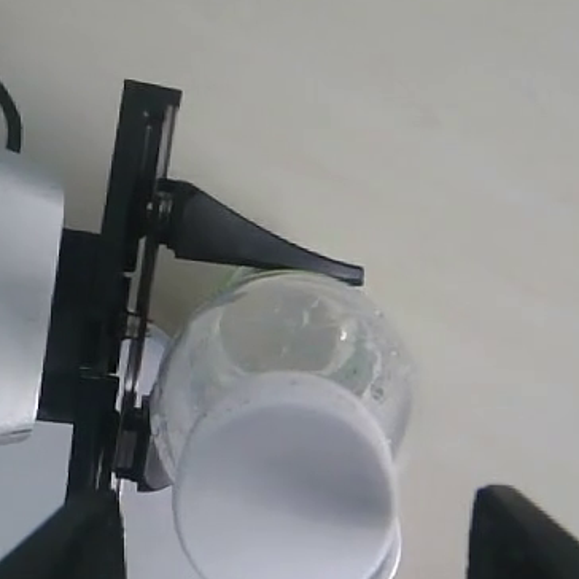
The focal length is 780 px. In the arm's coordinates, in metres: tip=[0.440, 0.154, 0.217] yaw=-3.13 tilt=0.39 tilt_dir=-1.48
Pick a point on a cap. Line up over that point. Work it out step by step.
Cap: at (285, 509)
Going straight down, the gripper lands at: (300, 528)
Error right in the picture ≈ -0.003 m
Error up in the picture ≈ 0.003 m
Picture right, in the arm's axes = (cos(yaw), sin(yaw)) = (cos(-3.13), sin(-3.13)) = (-1.000, -0.012)
Picture up, in the arm's axes = (-sin(yaw), cos(yaw)) = (0.012, -1.000)
Move = error right × picture right + error up × picture up = -0.003 × (-1.000, -0.012) + 0.003 × (0.012, -1.000) = (0.003, -0.003) m
New position = tip + move = (0.440, 0.154) + (0.003, -0.003) = (0.443, 0.151) m
Length of the move = √(0.003² + (-0.003)²) = 0.004 m
Lined up already (within 0.02 m)? 0.004 < 0.02, so yes
